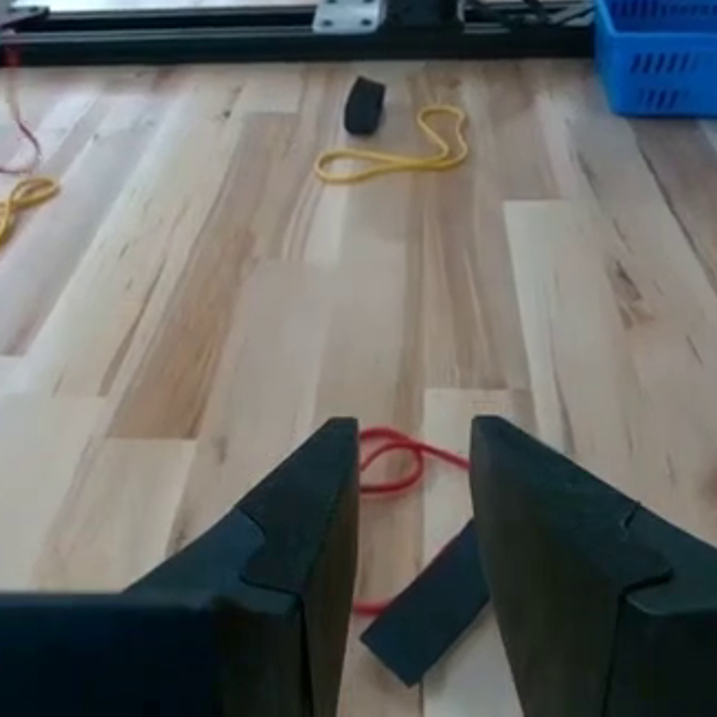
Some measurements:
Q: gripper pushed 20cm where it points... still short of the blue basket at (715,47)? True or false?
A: true
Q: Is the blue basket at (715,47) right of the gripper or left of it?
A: right
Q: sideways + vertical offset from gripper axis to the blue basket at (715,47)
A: right 20.0cm, up 6.9cm
